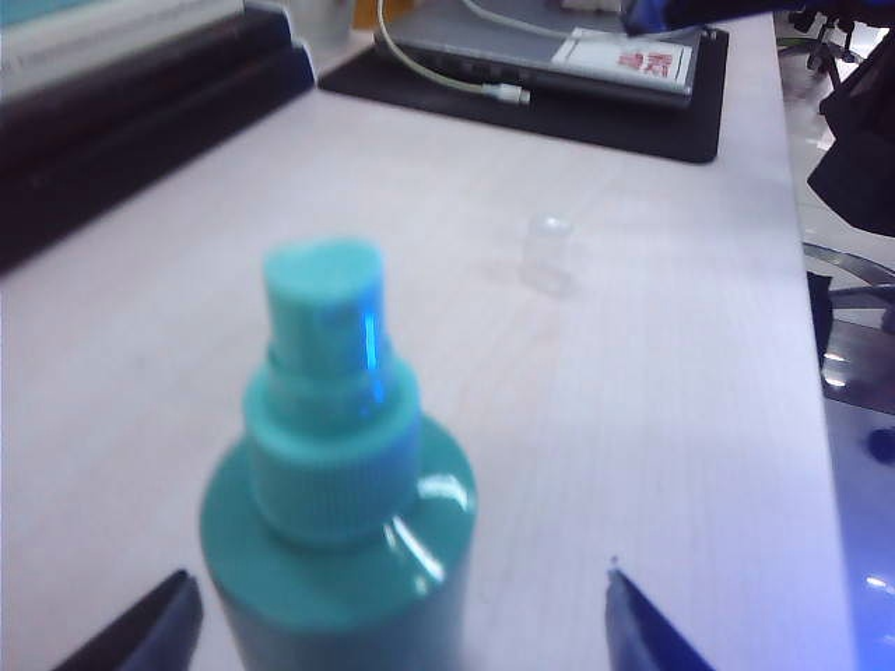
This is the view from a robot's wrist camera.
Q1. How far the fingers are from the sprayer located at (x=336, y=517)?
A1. 1.7 cm

